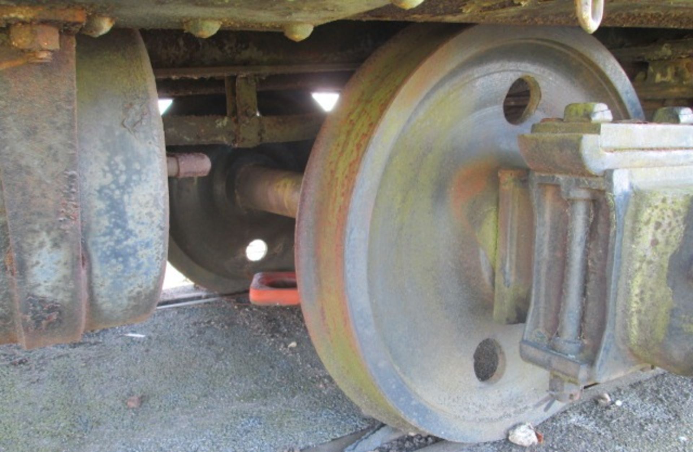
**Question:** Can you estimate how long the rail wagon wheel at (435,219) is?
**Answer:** 0.78 meters

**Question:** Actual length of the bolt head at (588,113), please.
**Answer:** 0.09 meters

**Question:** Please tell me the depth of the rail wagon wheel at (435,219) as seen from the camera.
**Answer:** 1.90 meters

